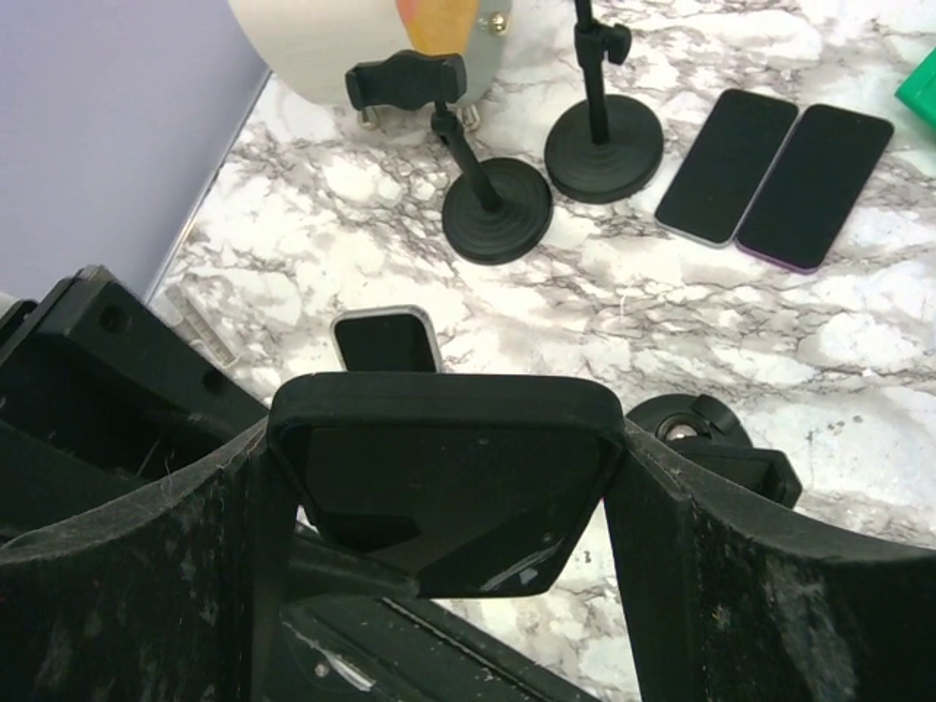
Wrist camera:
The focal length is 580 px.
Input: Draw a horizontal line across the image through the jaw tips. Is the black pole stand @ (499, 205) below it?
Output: no
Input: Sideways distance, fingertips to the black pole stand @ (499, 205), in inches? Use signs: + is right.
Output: +1.3
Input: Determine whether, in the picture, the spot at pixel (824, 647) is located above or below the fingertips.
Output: below
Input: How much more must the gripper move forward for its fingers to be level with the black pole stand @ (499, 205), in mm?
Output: 385
